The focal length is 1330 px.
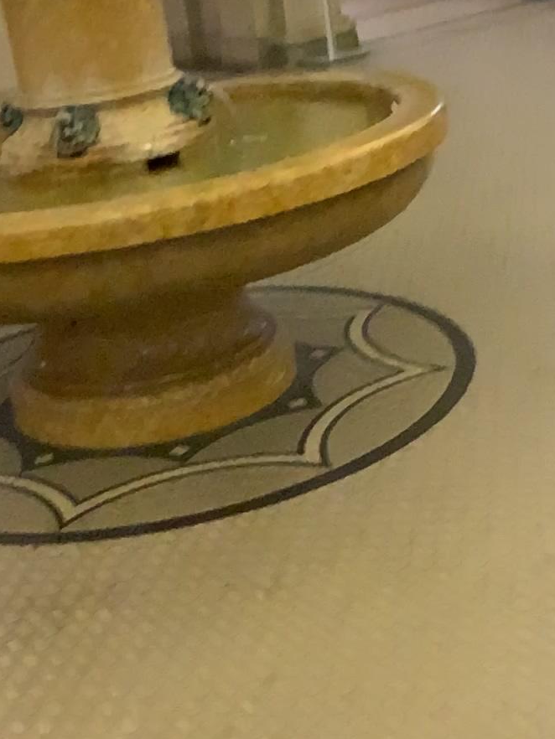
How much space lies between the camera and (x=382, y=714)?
7.92 feet

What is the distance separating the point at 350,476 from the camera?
335 centimetres

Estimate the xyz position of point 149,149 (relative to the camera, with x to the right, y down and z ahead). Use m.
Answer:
(-0.35, -0.61, 3.66)

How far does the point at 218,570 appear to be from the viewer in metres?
3.01

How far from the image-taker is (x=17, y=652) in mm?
2797

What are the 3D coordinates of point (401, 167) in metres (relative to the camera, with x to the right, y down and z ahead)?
(0.32, -0.52, 3.42)

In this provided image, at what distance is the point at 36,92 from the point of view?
3.67m

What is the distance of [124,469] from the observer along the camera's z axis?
11.6 feet

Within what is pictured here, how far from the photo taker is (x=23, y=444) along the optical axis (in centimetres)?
380

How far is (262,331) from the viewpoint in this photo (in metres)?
4.27

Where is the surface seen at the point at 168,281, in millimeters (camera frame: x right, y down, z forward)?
(-258, -210, 3146)

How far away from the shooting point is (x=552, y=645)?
2.54 metres
